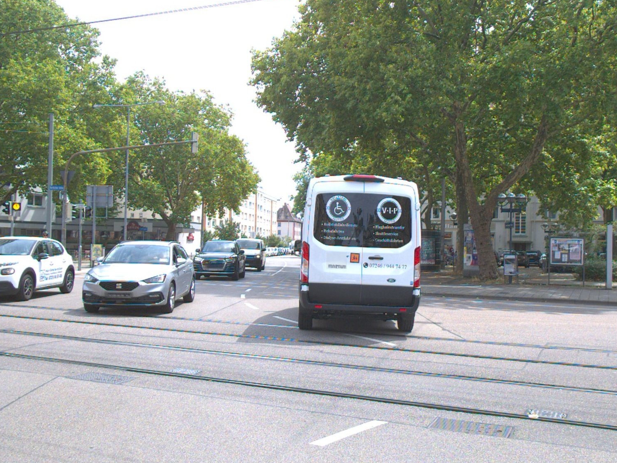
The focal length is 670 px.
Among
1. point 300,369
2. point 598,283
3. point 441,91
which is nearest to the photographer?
point 300,369

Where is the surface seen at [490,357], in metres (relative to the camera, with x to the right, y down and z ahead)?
(2.44, 1.61, 8.86)

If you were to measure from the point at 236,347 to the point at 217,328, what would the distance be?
223 cm

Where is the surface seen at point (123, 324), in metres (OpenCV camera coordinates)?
(-3.32, 1.59, 12.01)

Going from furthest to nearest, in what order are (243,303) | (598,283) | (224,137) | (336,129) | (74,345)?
(224,137)
(336,129)
(598,283)
(243,303)
(74,345)

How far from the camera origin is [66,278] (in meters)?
18.3

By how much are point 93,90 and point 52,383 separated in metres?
46.5

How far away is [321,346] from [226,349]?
1.38 m

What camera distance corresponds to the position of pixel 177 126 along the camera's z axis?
227ft

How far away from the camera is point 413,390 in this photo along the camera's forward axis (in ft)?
22.1

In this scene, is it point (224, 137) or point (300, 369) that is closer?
point (300, 369)

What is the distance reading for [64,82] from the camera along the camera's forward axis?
43.7 metres

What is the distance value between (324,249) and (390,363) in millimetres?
2487

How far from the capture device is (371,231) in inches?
401

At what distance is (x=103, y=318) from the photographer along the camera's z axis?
1283 centimetres

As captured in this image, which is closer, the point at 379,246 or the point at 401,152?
the point at 379,246

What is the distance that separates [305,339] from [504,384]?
12.8 ft

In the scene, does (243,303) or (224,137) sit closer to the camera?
(243,303)

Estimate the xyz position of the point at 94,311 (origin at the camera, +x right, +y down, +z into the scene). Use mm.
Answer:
(-4492, 1591, 14093)

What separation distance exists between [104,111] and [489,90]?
3357 cm

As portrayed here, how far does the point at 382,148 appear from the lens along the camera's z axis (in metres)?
47.1

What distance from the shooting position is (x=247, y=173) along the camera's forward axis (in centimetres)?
6924

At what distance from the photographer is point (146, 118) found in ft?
227
